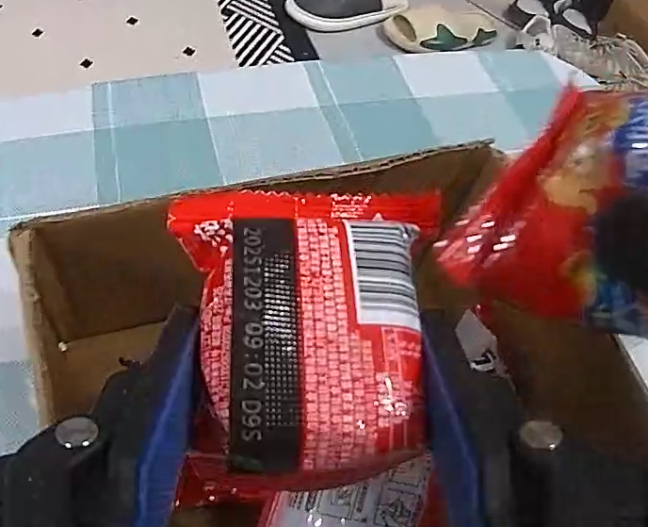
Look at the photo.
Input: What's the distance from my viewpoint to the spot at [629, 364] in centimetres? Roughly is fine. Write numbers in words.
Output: Twenty-three centimetres.
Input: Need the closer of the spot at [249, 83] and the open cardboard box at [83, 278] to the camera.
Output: The open cardboard box at [83, 278].
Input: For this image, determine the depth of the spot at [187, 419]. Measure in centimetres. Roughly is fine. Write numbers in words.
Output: Ten centimetres.
